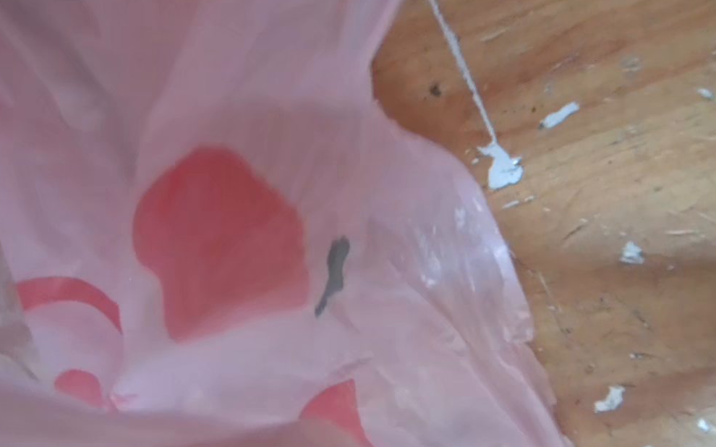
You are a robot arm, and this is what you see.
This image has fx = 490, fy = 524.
How far does the point at 625,67 lie from the point of view of this shot (millimetres)? Answer in JSON.
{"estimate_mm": 126}

Where along the depth axis is the point at 556,317, counting from the camera (millimetres)? Answer in JSON.
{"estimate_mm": 145}

For the log: distance between the point at 625,257 and the point at 693,299 (millimetres)? Answer in JSON.
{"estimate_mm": 21}

